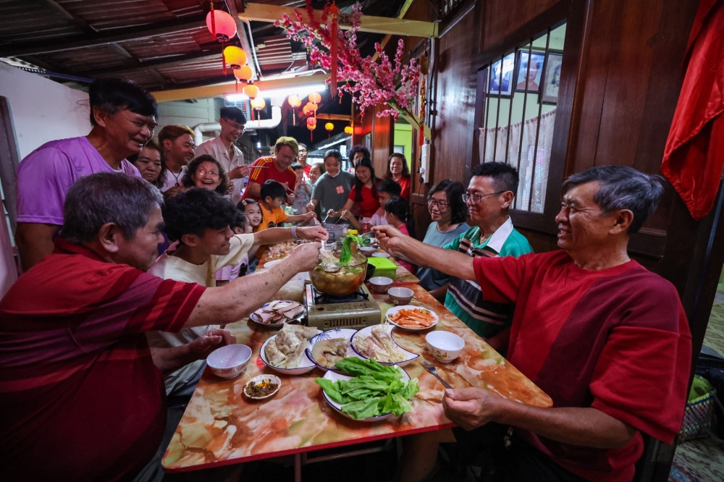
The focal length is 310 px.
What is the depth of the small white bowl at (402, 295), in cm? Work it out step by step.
Edge pixels: (387, 292), (414, 292)
Actual size: about 18.9 cm
Size in the image = 414 - 387 = 27 px
Depth = focal length * actual size / size in the image = 310 * 18.9 / 27 = 217.0 cm
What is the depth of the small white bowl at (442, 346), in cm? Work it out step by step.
Edge pixels: (426, 345), (464, 345)
Actual size: about 19.2 cm
Size in the image = 464 - 426 = 38 px
Depth = focal length * actual size / size in the image = 310 * 19.2 / 38 = 156.6 cm
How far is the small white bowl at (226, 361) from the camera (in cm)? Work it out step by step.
Edge pixels: (206, 360), (248, 360)
Actual size: about 20.4 cm
Size in the image = 248 - 206 = 42 px
Depth = focal length * actual size / size in the image = 310 * 20.4 / 42 = 150.6 cm
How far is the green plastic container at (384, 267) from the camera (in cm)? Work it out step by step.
Edge pixels: (369, 264), (395, 264)
Actual size: about 21.3 cm
Size in the image = 395 - 369 = 26 px
Depth = focal length * actual size / size in the image = 310 * 21.3 / 26 = 254.0 cm
